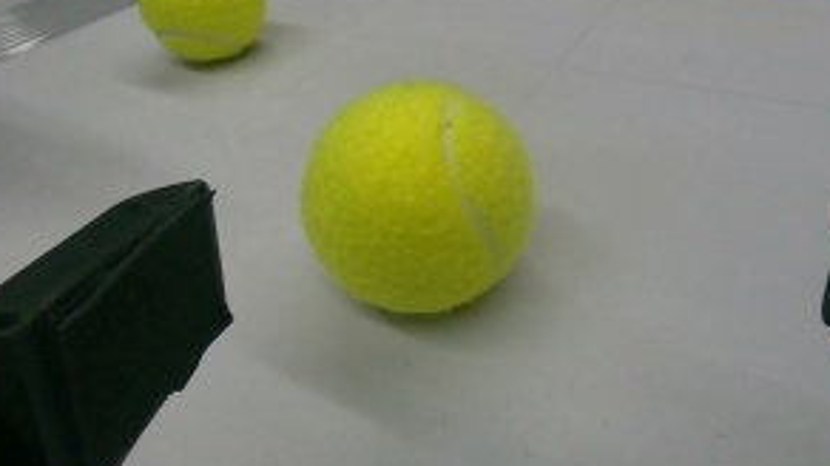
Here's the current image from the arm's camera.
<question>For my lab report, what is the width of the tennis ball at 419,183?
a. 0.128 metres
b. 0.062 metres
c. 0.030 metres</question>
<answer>b.</answer>
